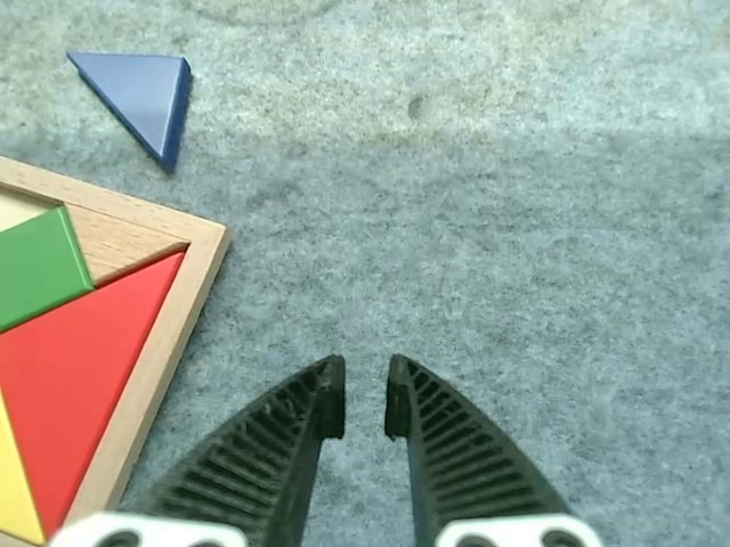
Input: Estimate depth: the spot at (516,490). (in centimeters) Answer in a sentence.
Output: It's 8.6 cm away.
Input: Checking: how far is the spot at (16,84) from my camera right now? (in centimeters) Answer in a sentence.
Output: Its depth is about 20.8 cm.
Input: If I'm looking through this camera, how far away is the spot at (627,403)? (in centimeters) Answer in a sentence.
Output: It's about 16.9 cm away.
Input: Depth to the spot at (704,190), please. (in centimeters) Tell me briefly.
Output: Close to 19.4 cm.
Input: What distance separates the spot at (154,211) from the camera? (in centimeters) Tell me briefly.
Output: 18.1 cm.
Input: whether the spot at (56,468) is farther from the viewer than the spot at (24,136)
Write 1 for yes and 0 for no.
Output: 0
